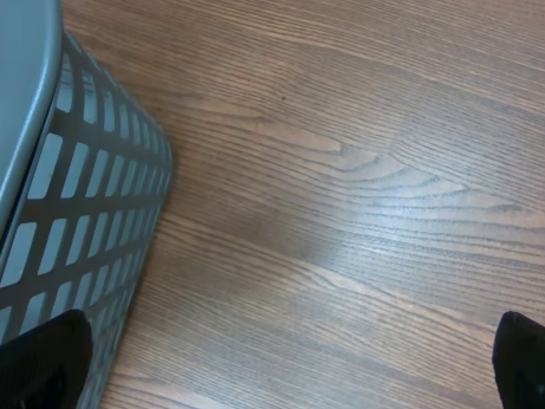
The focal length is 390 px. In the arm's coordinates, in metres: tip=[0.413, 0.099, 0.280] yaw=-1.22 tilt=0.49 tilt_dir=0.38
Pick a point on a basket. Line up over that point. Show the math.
Basket: pixel (24, 248)
Going straight down, the gripper lands at: (291, 242)
Error right in the image ≈ -0.111 m
Error up in the image ≈ 0.013 m
Image right, in the arm's axes = (cos(yaw), sin(yaw)) = (cos(-1.22), sin(-1.22)) = (0.344, -0.939)
Image up, in the arm's axes = (-sin(yaw), cos(yaw)) = (0.939, 0.344)
Move = error right * image right + error up * image up = -0.111 * (0.344, -0.939) + 0.013 * (0.939, 0.344) = (-0.026, 0.109) m
Target = tip + move = (0.413, 0.099) + (-0.026, 0.109) = (0.387, 0.208) m
Length of the move = sqrt((-0.026)^2 + 0.109^2) = 0.112 m
Lined up to begin with (within 0.02 m)? 0.112 >= 0.02, so no
